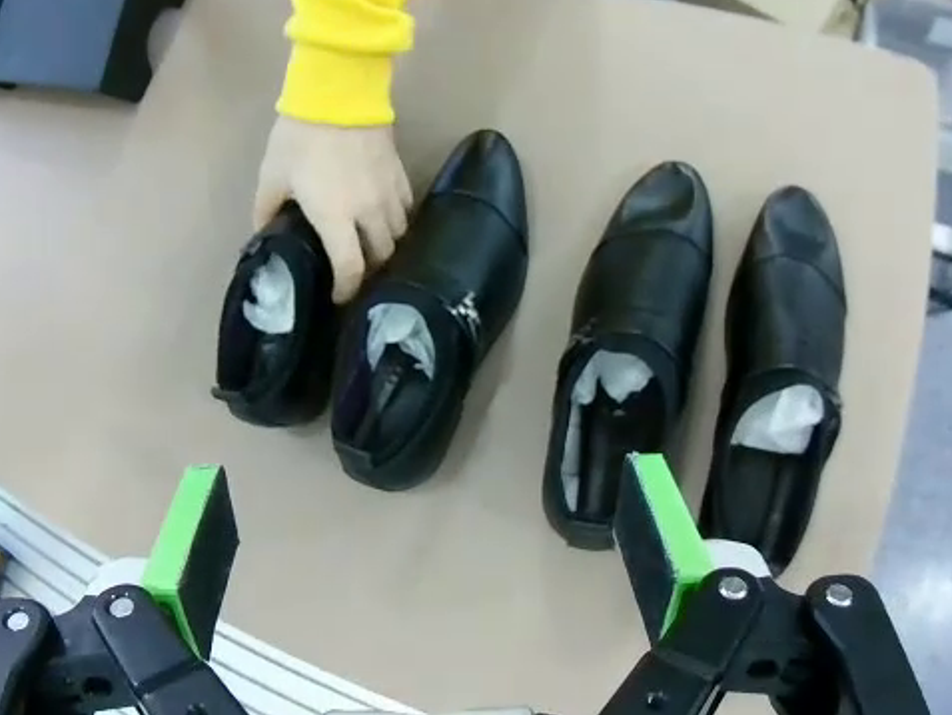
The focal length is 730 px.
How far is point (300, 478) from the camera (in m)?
0.533
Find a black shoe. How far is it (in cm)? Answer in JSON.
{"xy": [448, 290], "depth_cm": 45.8}
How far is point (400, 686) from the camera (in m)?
0.464
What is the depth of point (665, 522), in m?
0.110
